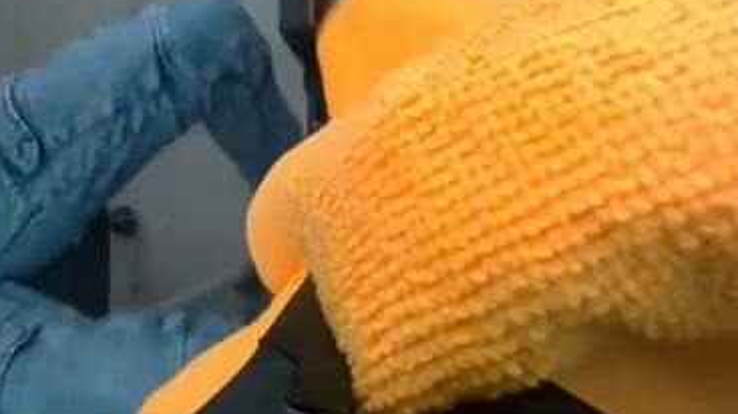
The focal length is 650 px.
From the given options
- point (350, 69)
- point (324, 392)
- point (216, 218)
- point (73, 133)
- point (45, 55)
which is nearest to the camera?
point (324, 392)

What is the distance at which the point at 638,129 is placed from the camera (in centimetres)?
6.8

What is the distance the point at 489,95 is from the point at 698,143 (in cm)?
2.1

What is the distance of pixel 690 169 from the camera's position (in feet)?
0.218

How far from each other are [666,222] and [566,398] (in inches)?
0.78

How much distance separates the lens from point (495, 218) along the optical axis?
0.225ft

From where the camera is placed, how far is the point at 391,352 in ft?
0.230

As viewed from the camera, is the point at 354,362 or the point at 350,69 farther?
the point at 350,69

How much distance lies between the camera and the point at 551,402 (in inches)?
2.57

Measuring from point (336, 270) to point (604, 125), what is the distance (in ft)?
0.106

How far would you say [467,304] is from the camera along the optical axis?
0.224 ft

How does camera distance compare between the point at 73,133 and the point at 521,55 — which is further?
the point at 73,133

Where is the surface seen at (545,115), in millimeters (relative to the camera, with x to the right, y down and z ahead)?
(18, -10, 70)

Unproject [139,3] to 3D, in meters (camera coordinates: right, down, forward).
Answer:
(-0.634, -0.564, 1.721)

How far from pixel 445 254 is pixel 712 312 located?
29 mm

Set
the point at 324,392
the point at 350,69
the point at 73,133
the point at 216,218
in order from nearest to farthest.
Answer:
the point at 324,392 → the point at 350,69 → the point at 73,133 → the point at 216,218

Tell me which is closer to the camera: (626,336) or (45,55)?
(626,336)

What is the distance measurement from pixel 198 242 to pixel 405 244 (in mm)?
1308

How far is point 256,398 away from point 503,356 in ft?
0.082

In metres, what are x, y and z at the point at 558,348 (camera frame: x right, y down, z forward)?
(0.019, 0.014, 0.069)

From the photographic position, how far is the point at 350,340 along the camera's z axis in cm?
7.2

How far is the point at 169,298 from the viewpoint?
51.13 inches

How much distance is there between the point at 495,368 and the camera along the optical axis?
0.069 meters
